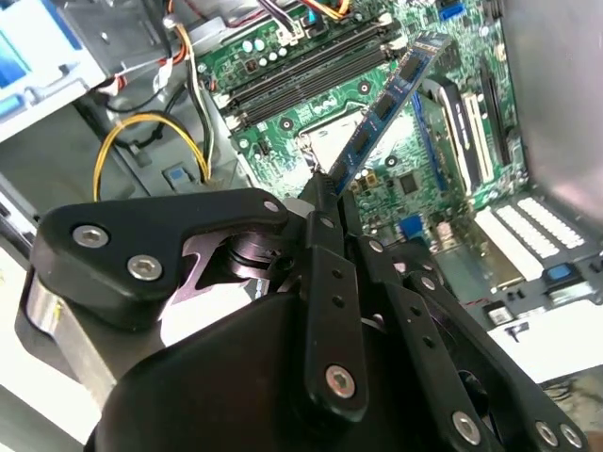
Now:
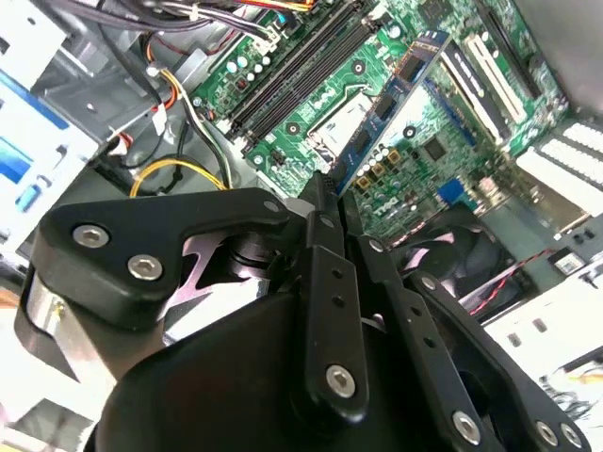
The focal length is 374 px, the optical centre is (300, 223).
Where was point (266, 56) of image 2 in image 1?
[284, 47]
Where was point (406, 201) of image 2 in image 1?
[369, 223]
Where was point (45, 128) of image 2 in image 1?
[58, 42]
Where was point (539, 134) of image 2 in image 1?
[498, 197]
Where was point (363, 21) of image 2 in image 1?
[382, 47]
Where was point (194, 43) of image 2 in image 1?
[216, 11]
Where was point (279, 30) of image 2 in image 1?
[304, 28]
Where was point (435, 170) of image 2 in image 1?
[403, 203]
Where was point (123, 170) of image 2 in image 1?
[104, 111]
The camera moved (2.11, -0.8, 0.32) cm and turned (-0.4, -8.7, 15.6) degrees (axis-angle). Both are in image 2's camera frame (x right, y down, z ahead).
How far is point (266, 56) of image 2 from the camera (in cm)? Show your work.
Same point in image 1: (284, 47)
Lens distortion: small
Corrected for the turn = (284, 47) rotated by (0.4, 8.7, -15.6) degrees = (293, 48)
Shift in x = 293 - 266 = 27 px
Pixels from centre = 293 - 300 = -7 px
Depth = (focal length * move right - pixels from centre * move ahead) / shift = (374 * 2.11 - (-7) * 0.32) / 27 = (789.14 - (-2.24)) / 27 = 791.38 / 27 = 29.3 cm
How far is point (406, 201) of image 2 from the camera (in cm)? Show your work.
Same point in image 1: (369, 223)
Lens distortion: small
Corrected for the turn = (369, 223) rotated by (0.4, 8.7, -15.6) degrees = (426, 193)
Shift in x = 426 - 406 = 20 px
Pixels from centre = 426 - 300 = 126 px
Depth = (focal length * move right - pixels from centre * move ahead) / shift = (374 * 2.11 - 126 * 0.32) / 20 = (789.14 - 40.32) / 20 = 748.82 / 20 = 37.4 cm
